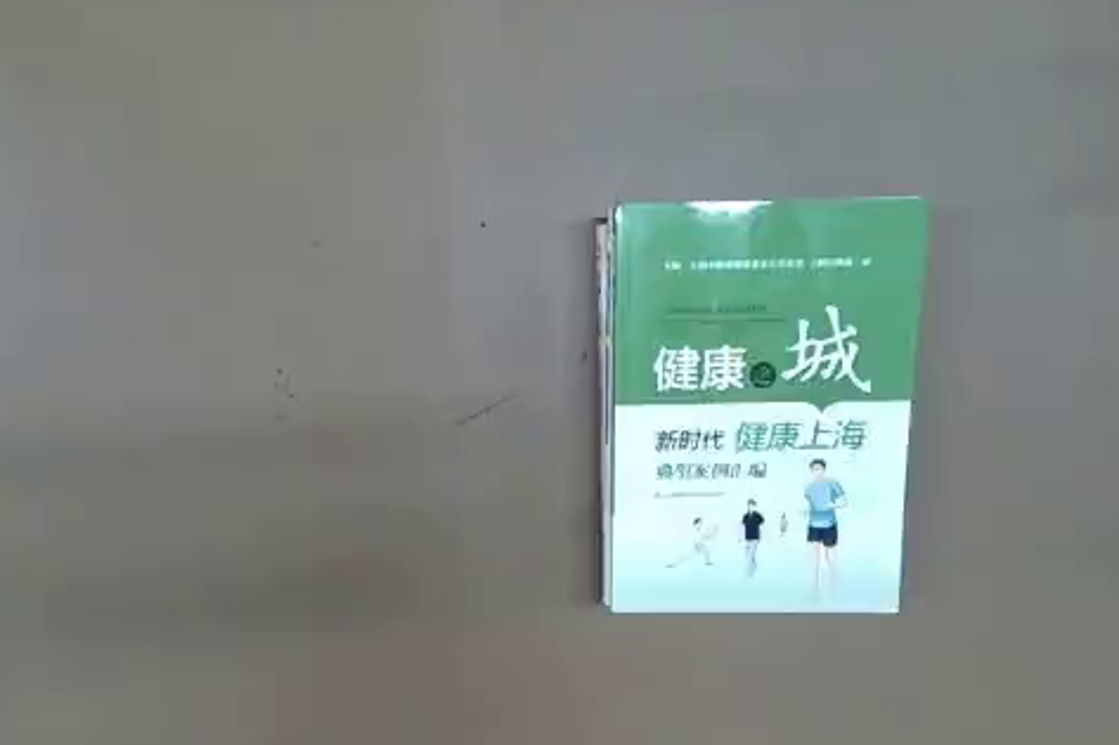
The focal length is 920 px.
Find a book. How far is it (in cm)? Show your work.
Pixel: (760, 322)
Endpoints: (761, 202), (761, 611)
Span in the image = 611 - 202 = 409 px
True span ≈ 23.8 cm
Depth = focal length · true span / span in the image = 920 · 23.8 / 409 = 53.5 cm
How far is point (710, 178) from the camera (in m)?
0.55
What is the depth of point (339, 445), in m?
0.58
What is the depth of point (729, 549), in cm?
54.8
